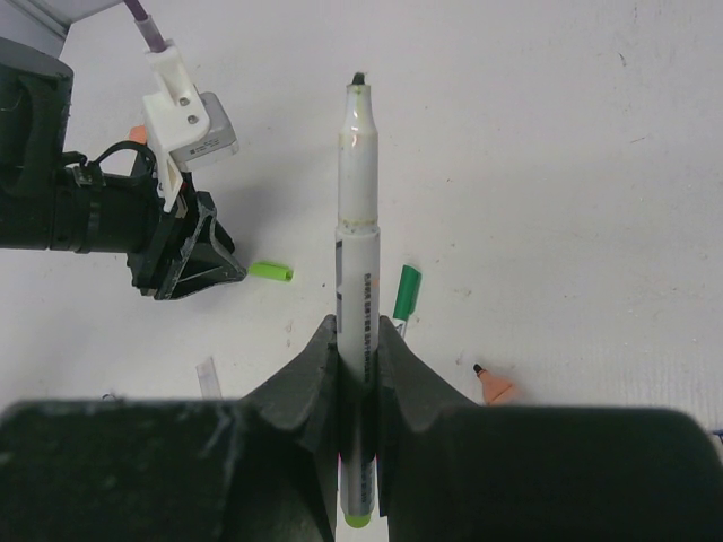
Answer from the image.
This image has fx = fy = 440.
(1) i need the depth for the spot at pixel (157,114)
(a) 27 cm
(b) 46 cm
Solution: (a)
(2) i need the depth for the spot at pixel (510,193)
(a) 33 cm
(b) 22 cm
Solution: (a)
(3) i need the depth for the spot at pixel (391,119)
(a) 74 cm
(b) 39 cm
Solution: (b)
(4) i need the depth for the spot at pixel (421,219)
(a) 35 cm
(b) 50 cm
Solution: (a)
